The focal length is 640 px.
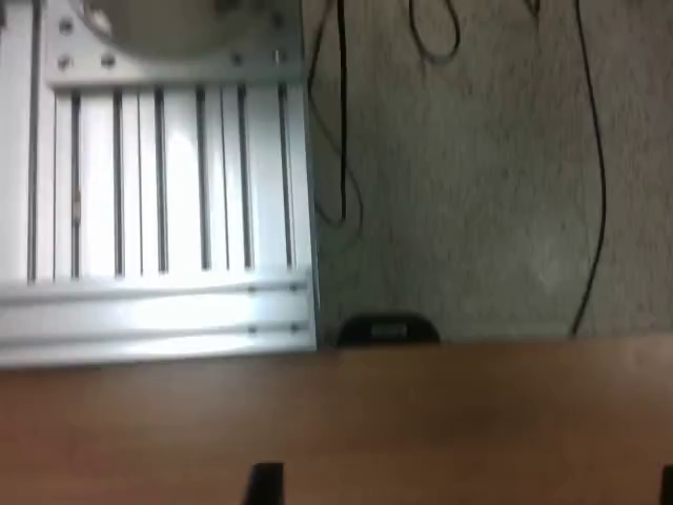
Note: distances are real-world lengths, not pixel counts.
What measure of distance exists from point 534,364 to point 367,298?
724 millimetres

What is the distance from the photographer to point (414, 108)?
4.210 ft

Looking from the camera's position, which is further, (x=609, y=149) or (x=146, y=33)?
(x=609, y=149)

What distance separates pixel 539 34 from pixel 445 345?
101.5 centimetres

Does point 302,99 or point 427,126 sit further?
point 427,126

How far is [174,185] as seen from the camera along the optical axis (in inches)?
18.10

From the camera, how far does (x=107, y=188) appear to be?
0.457 meters

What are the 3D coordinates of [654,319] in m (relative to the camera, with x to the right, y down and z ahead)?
(0.605, 0.123, 1.233)

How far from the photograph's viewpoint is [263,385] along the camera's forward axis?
49.9 cm

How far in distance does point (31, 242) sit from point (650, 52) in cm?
127.4

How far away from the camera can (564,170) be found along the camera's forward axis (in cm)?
126.8

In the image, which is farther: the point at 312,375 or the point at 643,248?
the point at 643,248

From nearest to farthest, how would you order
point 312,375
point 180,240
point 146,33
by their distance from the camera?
point 146,33, point 180,240, point 312,375

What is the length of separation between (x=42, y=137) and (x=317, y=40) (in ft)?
3.026

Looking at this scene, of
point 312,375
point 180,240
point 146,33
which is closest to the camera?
point 146,33

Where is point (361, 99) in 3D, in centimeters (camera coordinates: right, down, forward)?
(5.1, -31.0, 128.5)

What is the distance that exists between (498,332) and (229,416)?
2.700 ft

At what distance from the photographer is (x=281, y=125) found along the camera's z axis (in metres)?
0.470

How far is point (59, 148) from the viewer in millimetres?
463

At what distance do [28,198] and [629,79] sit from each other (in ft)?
3.964

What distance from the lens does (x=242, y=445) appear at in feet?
1.615

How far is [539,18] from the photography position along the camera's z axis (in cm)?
132.2

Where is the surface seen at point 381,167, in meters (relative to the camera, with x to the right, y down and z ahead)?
(0.090, -0.171, 1.264)
